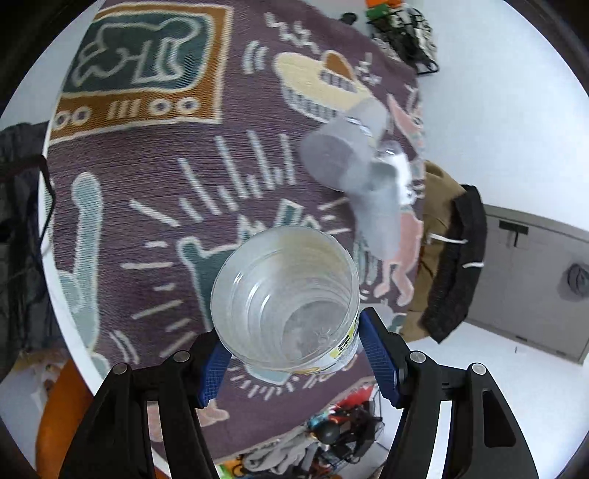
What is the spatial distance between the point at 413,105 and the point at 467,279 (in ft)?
1.705

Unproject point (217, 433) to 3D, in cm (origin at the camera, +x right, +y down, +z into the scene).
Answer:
(-14.0, 31.2, 28.2)

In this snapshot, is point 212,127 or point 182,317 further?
point 182,317

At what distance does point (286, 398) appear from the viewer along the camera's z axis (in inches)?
14.26

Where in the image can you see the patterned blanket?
(155, 177)

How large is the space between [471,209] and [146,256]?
2.407 ft

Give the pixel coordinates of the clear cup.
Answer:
[285,299]

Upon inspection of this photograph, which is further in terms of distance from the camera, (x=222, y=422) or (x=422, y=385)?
(x=222, y=422)

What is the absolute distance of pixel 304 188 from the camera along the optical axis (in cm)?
28.7

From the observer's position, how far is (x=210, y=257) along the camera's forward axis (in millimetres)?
234

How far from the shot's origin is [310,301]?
0.110 m

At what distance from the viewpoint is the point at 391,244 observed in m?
0.350

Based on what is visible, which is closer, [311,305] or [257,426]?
[311,305]

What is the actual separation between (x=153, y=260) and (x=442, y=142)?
1839mm

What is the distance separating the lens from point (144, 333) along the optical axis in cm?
20.0

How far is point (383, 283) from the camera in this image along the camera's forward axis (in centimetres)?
46.3

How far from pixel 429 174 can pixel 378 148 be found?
35.8 cm

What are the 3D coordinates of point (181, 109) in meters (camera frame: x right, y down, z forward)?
(-0.117, -0.145, 0.172)

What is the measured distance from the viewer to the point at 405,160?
313mm
